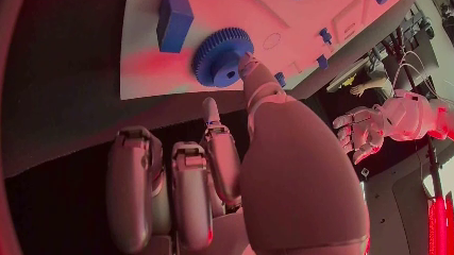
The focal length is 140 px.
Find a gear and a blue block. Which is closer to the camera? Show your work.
Gear: pixel (221, 57), depth ≈ 11.5 cm
Blue block: pixel (173, 17), depth ≈ 5.3 cm
Comparison: 5.3 < 11.5
Closer to the camera: blue block
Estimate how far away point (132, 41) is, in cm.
6.9
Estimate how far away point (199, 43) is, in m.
0.11
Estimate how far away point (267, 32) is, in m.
0.14
